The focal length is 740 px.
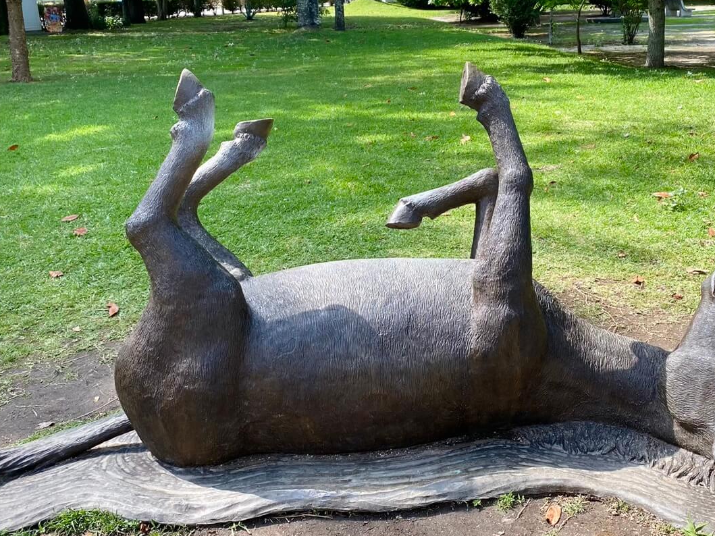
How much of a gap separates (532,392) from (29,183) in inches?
248

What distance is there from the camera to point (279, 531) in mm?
2673

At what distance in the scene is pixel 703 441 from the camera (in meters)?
2.63

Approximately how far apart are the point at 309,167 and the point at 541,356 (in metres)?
5.18

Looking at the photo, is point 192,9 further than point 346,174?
Yes

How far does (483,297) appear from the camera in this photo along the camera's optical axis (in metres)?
2.71

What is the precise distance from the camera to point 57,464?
3.08 m

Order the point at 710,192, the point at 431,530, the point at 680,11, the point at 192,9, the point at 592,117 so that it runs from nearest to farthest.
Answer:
the point at 431,530 → the point at 710,192 → the point at 592,117 → the point at 680,11 → the point at 192,9

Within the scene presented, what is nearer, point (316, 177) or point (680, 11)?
point (316, 177)

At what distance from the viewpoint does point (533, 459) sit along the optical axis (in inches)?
111

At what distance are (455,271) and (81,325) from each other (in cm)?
266

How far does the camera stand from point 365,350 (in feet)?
8.99

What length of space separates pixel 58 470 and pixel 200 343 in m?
0.88

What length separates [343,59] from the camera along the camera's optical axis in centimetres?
1631

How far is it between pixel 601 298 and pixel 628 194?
220cm

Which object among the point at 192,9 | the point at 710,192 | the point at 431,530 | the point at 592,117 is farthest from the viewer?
the point at 192,9

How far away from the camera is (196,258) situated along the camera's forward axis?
271 centimetres

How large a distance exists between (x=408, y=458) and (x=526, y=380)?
1.79ft

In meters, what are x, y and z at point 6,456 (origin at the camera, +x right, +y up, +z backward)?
(-1.35, -0.72, -3.01)

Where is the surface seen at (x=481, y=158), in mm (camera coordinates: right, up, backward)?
(1287, 1136, -7522)

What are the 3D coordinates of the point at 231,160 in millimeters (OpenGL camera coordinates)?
(-527, 453, -3116)

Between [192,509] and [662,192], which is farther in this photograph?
[662,192]

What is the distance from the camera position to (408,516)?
2691 mm
